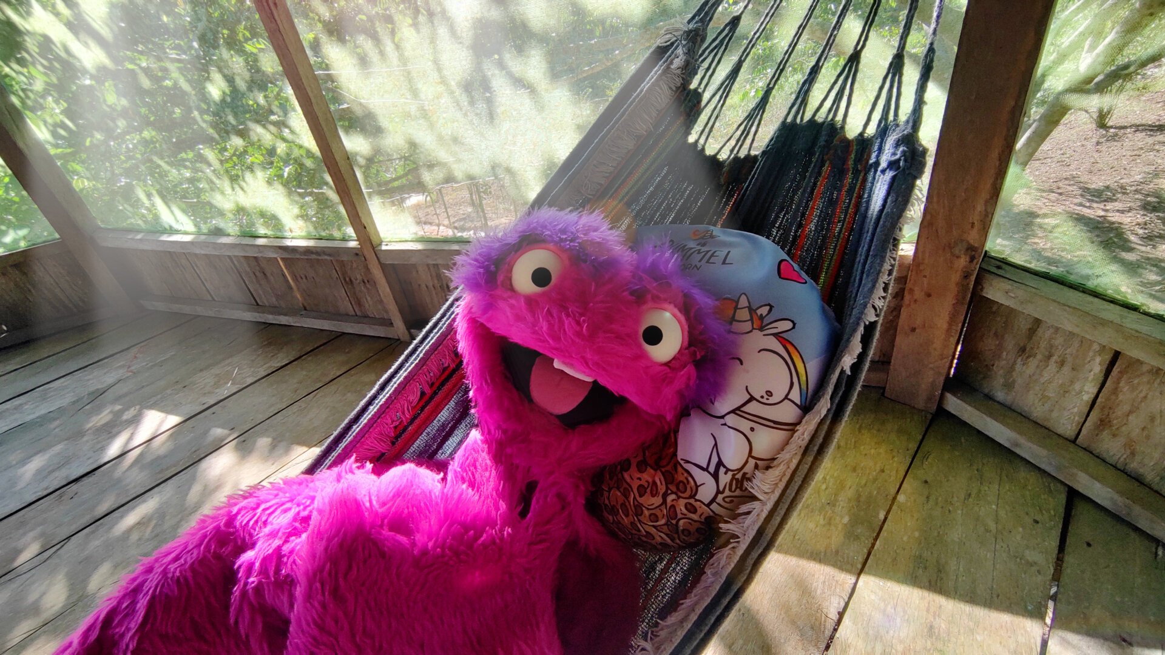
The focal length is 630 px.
(1) What is the distance between the camera and the blue pillow? Round it.
Solution: It's 71 centimeters away.
(2) Judging from the image, how far is the blue pillow located at [757, 360] from the surface at [751, 404]? Round it.
Solution: Estimated: 5 centimeters.
(3) I'd like to know the distance between the surface at [1150, 71] and the surface at [597, 193]. Round it.
Solution: It's about 89 centimeters.
(4) what is distance of the surface at [664, 66] to the camera
Round it.
Solution: Depth: 105 centimeters.
(5) Is it the surface at [751, 404] or the surface at [1150, 71] that's closer to the camera?
Solution: I'd say the surface at [751, 404].
(6) Is the separation between the surface at [597, 193] and the camera under 200 centimeters? (yes/no)
Solution: yes
